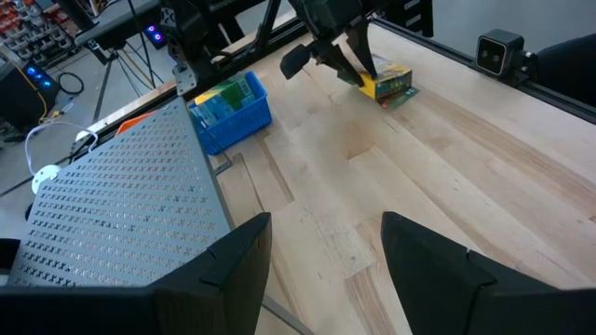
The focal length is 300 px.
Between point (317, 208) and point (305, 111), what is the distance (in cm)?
20.4

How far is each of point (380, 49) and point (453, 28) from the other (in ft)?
4.810

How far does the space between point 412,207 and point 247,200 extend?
0.726 ft

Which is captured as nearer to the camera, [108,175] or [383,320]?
[383,320]

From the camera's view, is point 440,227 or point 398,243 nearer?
point 398,243

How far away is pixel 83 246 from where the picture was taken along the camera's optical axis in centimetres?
27.2

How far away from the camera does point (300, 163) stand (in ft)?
1.440

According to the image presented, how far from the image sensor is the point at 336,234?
344mm

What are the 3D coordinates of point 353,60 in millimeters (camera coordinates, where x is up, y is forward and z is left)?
(183, 497, -87)

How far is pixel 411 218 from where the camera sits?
12.74 inches

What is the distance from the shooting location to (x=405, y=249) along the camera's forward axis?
8.7cm

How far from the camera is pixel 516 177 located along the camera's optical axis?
0.311 metres

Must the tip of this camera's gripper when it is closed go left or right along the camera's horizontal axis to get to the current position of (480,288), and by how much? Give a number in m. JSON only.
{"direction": "right", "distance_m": 0.025}

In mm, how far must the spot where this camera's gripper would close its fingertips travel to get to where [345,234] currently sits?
240

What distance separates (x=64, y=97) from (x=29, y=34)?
70.50 inches

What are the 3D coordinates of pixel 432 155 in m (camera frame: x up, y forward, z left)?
(0.018, 0.365, -0.160)

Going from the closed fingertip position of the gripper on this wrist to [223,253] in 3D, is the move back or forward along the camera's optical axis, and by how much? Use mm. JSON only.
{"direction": "back", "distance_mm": 38}

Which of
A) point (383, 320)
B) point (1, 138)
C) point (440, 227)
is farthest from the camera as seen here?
point (1, 138)

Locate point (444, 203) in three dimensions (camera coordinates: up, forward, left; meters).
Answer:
(-0.035, 0.321, -0.154)

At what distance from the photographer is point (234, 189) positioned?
1.488 ft

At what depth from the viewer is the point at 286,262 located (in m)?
0.343

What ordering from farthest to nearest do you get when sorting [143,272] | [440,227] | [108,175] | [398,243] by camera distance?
[108,175]
[440,227]
[143,272]
[398,243]

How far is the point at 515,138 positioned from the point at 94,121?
12.387 ft

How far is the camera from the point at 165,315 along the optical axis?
38mm

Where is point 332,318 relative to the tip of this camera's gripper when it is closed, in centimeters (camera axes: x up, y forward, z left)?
(-12.3, 17.8, -2.1)

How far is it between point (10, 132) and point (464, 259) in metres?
5.083

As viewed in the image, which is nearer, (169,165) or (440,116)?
(169,165)
